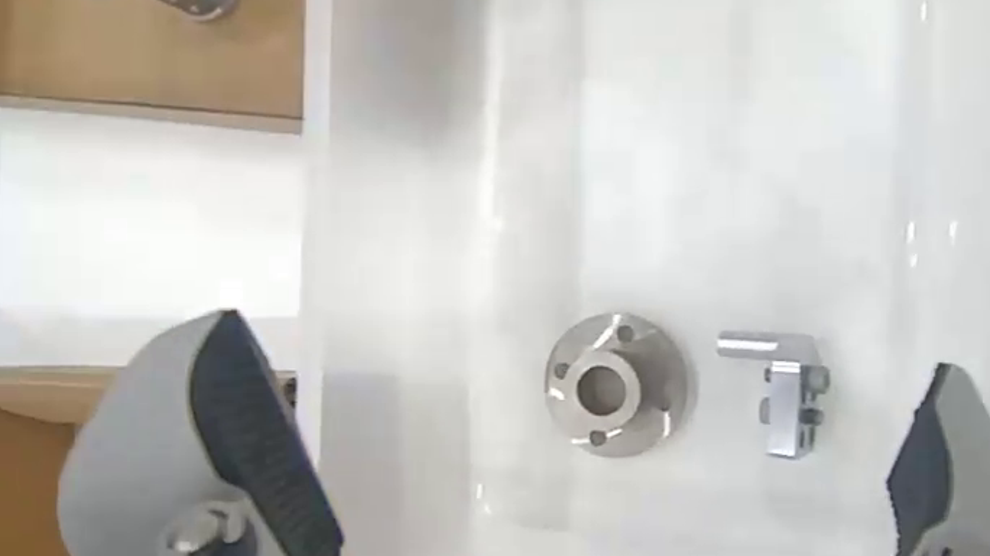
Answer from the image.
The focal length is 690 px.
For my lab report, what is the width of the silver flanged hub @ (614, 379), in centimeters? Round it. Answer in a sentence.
The span of the silver flanged hub @ (614, 379) from edge to edge is 5 centimeters.
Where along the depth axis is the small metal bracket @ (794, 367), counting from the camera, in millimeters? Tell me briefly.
The depth of the small metal bracket @ (794, 367) is 236 millimeters.
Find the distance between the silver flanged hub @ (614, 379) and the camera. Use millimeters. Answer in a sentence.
The estimated depth of the silver flanged hub @ (614, 379) from the camera is 259 millimeters.
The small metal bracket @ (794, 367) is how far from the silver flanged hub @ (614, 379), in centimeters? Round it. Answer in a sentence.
The silver flanged hub @ (614, 379) and the small metal bracket @ (794, 367) sit about 6 centimeters from each other.
